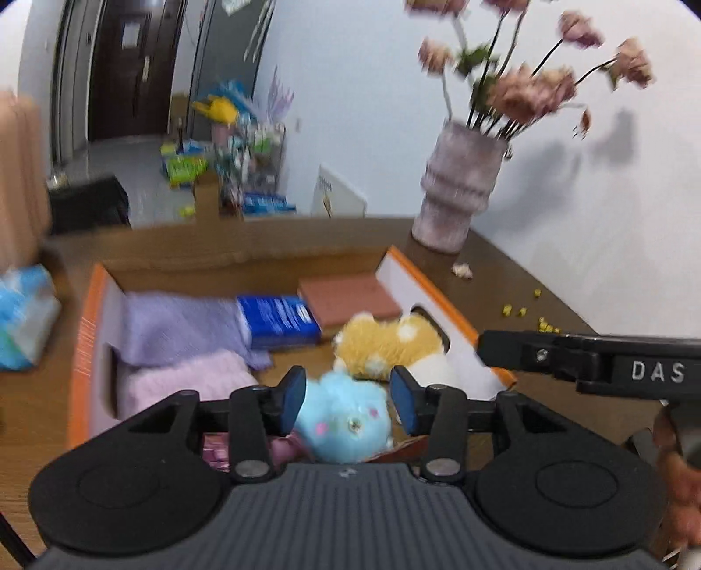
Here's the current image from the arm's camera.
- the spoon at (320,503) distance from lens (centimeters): spoon not visible
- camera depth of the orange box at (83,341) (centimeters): 17
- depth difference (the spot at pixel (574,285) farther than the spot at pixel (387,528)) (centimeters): 52
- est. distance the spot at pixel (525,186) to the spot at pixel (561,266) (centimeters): 20
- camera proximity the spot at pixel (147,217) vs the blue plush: blue plush
